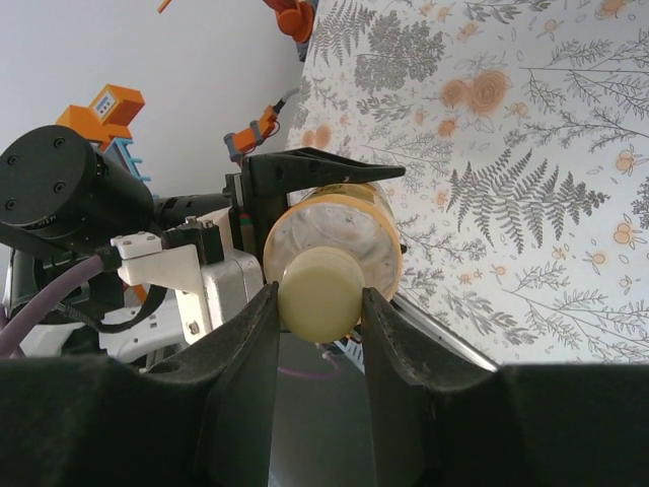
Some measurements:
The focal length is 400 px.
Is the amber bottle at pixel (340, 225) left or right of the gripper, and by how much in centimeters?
0.7 centimetres right
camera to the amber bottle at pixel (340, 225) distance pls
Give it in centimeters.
~17.2 centimetres
